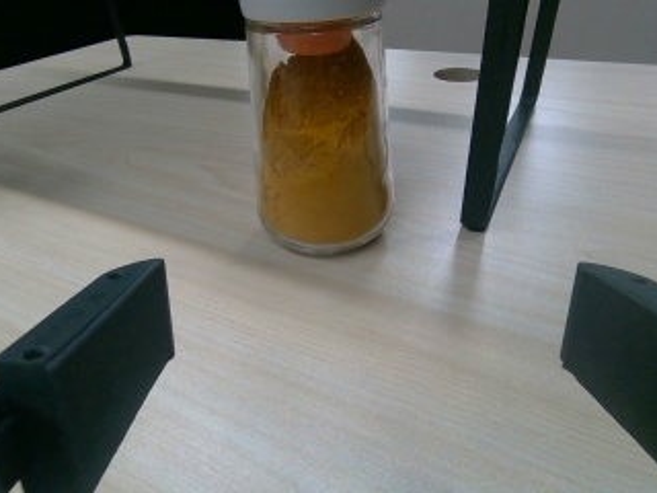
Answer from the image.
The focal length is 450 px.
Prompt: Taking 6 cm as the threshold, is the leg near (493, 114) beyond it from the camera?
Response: yes

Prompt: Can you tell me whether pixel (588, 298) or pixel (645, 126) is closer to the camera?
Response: pixel (588, 298)

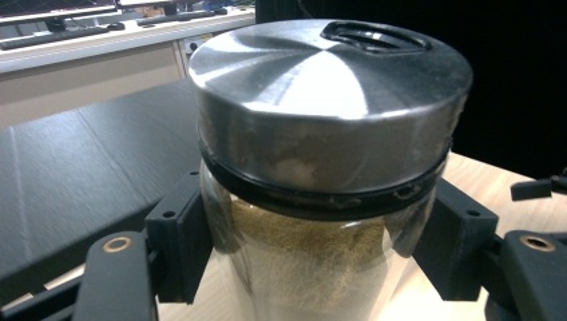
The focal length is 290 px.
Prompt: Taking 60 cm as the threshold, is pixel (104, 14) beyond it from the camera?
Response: yes

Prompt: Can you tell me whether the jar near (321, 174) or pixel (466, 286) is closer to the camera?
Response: jar near (321, 174)

